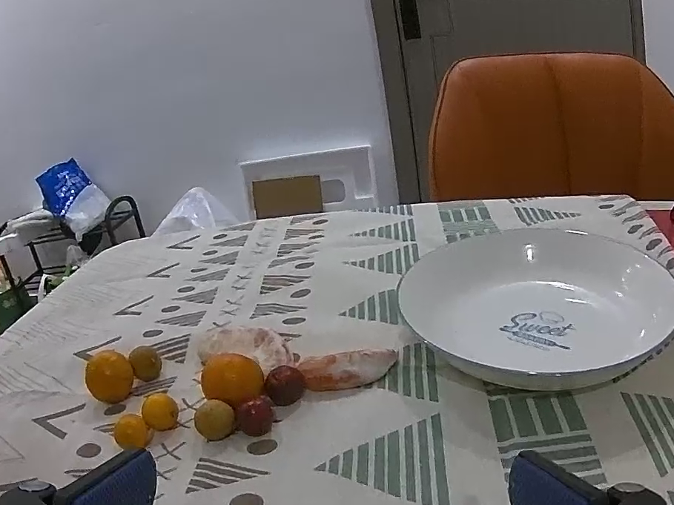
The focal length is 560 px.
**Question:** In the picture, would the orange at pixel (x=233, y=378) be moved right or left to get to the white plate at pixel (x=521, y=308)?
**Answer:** right

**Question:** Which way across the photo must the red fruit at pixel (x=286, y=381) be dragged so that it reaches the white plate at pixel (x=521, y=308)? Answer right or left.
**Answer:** right

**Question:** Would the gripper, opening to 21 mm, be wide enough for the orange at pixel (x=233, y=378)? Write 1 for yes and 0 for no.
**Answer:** 0

